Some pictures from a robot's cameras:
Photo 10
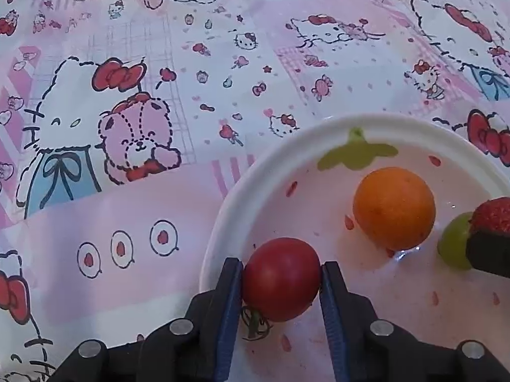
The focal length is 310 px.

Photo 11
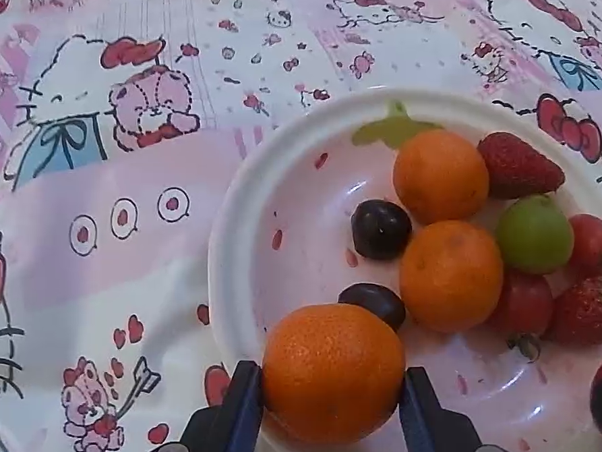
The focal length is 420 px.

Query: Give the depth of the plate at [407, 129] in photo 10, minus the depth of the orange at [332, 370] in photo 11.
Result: 6.7 centimeters.
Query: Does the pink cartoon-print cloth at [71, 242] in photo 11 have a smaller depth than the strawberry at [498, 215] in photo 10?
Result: No.
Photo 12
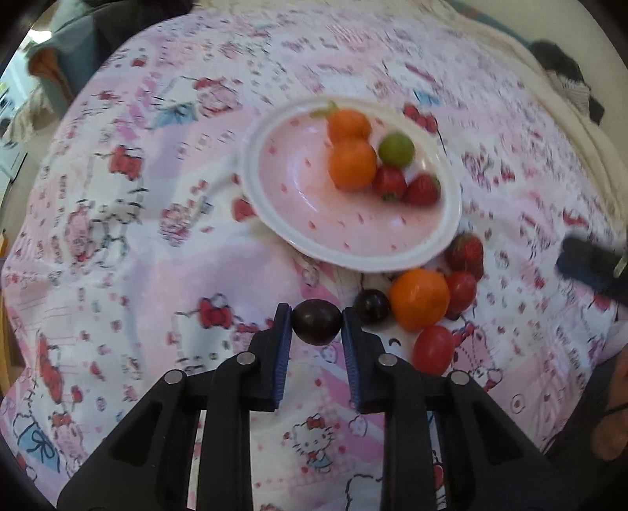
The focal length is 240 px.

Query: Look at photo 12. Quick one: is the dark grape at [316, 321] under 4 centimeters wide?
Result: Yes.
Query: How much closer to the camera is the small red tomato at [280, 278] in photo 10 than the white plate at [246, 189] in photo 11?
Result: 6.0 centimeters.
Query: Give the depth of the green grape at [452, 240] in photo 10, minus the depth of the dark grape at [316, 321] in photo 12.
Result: 4.3 centimeters.
